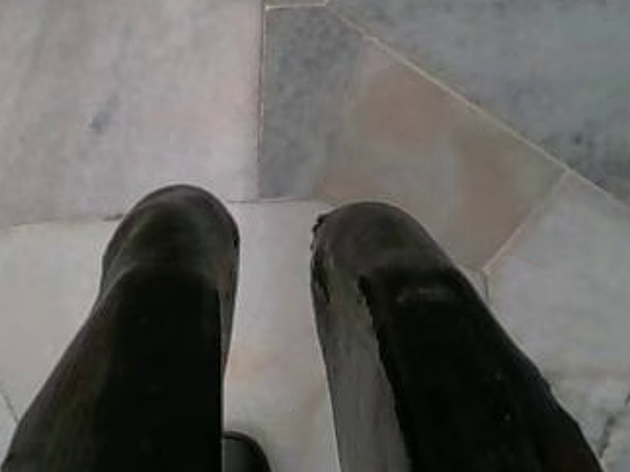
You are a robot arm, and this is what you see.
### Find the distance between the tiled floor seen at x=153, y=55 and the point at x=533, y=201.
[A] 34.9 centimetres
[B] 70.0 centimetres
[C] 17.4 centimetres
A

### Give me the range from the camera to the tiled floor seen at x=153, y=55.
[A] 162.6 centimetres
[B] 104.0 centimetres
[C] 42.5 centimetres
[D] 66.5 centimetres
D

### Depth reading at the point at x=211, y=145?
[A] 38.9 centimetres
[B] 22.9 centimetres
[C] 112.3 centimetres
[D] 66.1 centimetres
D

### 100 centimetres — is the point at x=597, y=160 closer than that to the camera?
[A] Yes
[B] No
A

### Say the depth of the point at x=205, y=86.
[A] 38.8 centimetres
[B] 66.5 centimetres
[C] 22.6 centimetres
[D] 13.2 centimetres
B

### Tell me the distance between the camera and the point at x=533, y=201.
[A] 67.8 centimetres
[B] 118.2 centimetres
A

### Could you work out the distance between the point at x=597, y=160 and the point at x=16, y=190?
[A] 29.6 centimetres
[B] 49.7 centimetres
B

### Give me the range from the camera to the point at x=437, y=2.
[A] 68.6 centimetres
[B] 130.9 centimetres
A

